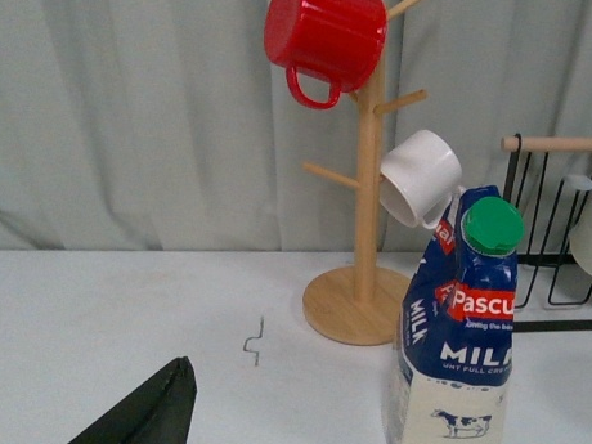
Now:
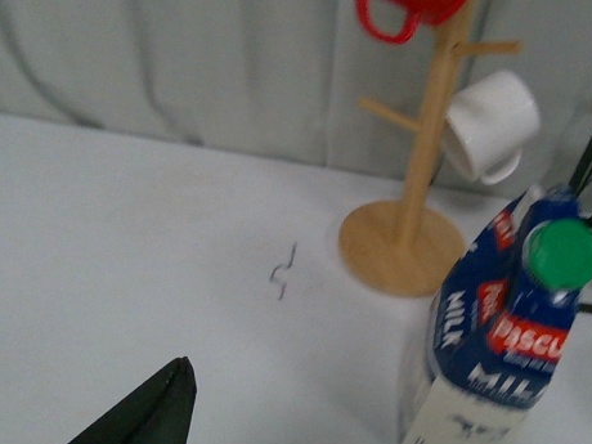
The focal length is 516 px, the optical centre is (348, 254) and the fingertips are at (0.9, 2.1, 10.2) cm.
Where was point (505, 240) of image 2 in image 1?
[449, 244]
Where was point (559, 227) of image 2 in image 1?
[484, 203]
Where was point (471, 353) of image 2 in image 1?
[438, 334]
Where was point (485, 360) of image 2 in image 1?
[451, 338]
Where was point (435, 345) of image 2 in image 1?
[406, 346]
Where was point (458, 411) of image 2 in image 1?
[440, 403]
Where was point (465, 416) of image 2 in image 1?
[447, 408]
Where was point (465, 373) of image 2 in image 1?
[436, 356]
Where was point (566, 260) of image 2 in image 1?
[498, 228]
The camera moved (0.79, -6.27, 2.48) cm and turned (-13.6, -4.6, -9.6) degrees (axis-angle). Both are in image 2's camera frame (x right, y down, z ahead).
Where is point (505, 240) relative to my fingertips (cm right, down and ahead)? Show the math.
Match in image 1: (449, 244)
Lens distortion: small
Without the rotation = (449, 244) rotated by (13.6, 4.6, 9.6) degrees = (507, 139)
Disparity in y = 139 - 240 = -101 px
Pixels from centre = 139 - 254 = -115 px
Depth = (focal length * move down - pixels from centre * move ahead) / disparity = (516 * (-6.27) - (-115) * 2.48) / (-101) = (-3235.32 - (-285.2)) / (-101) = -2950.12 / (-101) = 29.2 cm
Right of the camera = (x - centre x) * depth / focal length = (505 - 348) * 29.2 / 516 = 8.9 cm
Down from the camera = (y - centre y) * depth / focal length = (240 - 254) * 29.2 / 516 = -0.8 cm
From the fingertips = (right, down, depth) - fingertips = (8.9, -0.8, 29.2) - (0.9, 2.1, 10.2) = (8.0, -2.9, 19.0) cm
Would closing now pinch that exact spot? no
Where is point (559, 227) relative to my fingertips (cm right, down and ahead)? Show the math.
Match in image 1: (484, 203)
Lens distortion: small
Without the rotation = (484, 203) rotated by (13.6, 4.6, 9.6) degrees = (555, 101)
Disparity in y = 101 - 227 = -126 px
Pixels from centre = 101 - 254 = -153 px
Depth = (focal length * move down - pixels from centre * move ahead) / disparity = (516 * (-6.27) - (-153) * 2.48) / (-126) = (-3235.32 - (-379.44)) / (-126) = -2855.88 / (-126) = 22.7 cm
Right of the camera = (x - centre x) * depth / focal length = (559 - 348) * 22.7 / 516 = 9.3 cm
Down from the camera = (y - centre y) * depth / focal length = (227 - 254) * 22.7 / 516 = -1.2 cm
From the fingertips = (right, down, depth) - fingertips = (9.3, -1.2, 22.7) - (0.9, 2.1, 10.2) = (8.4, -3.3, 12.5) cm
Would closing now pinch that exact spot? no
